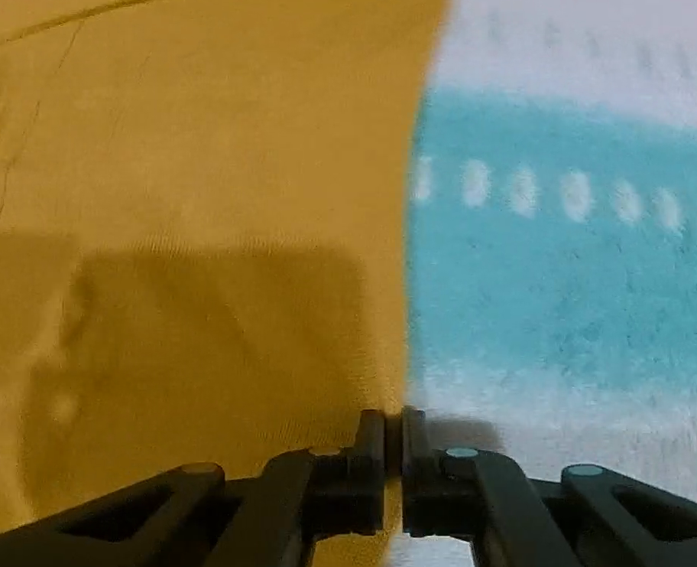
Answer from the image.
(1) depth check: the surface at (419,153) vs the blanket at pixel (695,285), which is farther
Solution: The surface at (419,153)
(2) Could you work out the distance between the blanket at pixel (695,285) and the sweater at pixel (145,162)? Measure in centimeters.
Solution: 19.3 centimeters
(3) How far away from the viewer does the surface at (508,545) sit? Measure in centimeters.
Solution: 6.4 centimeters
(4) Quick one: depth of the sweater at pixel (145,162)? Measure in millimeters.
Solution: 202 millimeters
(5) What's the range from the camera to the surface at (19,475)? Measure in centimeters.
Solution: 16.1 centimeters
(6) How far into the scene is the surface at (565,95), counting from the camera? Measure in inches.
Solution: 7.3 inches
